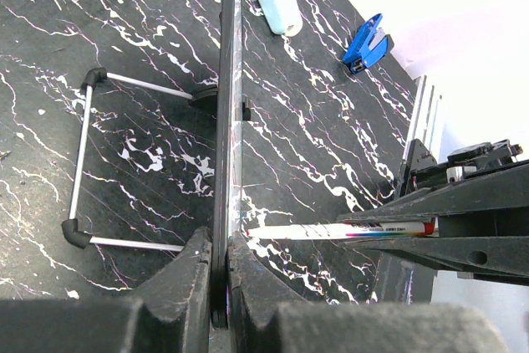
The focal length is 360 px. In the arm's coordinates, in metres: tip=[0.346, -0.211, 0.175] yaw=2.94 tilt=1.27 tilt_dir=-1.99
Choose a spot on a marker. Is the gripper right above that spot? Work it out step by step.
Marker: at (335, 231)
Where the gripper would land: (100, 274)
Gap right in the image ≈ 0.113 m
Gap up in the image ≈ 0.022 m
Image right, in the arm's axes = (cos(yaw), sin(yaw)) = (cos(2.94), sin(2.94)) = (-0.980, 0.200)
Image up, in the arm's axes = (-sin(yaw), cos(yaw)) = (-0.200, -0.980)
Move = gap right × image right + gap up × image up = 0.113 × (-0.980, 0.200) + 0.022 × (-0.200, -0.980) = (-0.115, 0.001) m
Target = tip + move = (0.346, -0.211) + (-0.115, 0.001) = (0.231, -0.210) m
Distance to move = √((-0.115)² + 0.001²) = 0.115 m
Lined up (within 0.02 m)? 0.115 ≥ 0.02, so no
